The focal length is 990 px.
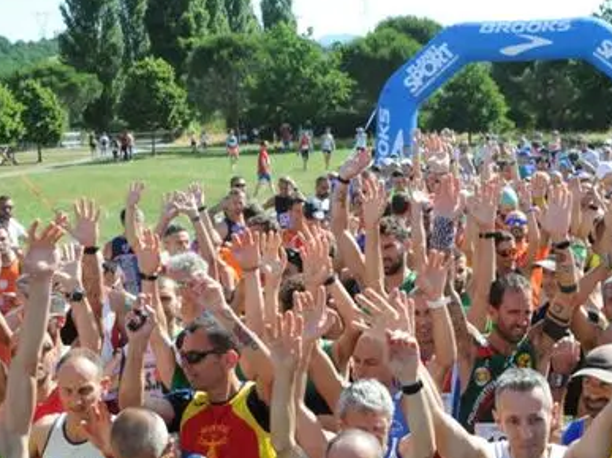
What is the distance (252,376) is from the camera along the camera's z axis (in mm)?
4813

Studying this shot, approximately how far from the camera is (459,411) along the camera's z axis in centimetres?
533

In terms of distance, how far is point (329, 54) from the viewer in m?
73.9

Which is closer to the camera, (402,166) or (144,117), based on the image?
(402,166)

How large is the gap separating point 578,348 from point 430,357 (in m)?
0.81

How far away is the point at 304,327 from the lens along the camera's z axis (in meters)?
4.17

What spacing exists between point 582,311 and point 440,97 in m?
58.6

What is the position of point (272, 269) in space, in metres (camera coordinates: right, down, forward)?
(-0.19, 0.24, 5.97)

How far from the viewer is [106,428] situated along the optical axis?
4.33 meters

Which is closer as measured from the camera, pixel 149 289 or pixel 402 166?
pixel 149 289

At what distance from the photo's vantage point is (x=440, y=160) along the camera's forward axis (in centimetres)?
1625

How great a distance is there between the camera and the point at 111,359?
6.39m

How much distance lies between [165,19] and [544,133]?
32.1 meters

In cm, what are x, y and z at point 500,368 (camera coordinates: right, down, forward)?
(108, 77, 537)

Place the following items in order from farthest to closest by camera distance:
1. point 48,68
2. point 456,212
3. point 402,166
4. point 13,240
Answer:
point 48,68 > point 402,166 > point 13,240 > point 456,212

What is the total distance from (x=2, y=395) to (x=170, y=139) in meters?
65.0

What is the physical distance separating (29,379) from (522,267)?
4.83 metres

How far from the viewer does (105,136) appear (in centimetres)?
6113

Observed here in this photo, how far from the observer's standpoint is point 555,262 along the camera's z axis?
20.9 ft

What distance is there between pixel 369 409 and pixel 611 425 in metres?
0.91

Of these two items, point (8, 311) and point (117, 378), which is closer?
point (117, 378)

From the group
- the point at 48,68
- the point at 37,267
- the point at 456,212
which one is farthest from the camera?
the point at 48,68

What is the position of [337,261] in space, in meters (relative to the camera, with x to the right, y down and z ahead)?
(0.30, 0.31, 9.30)
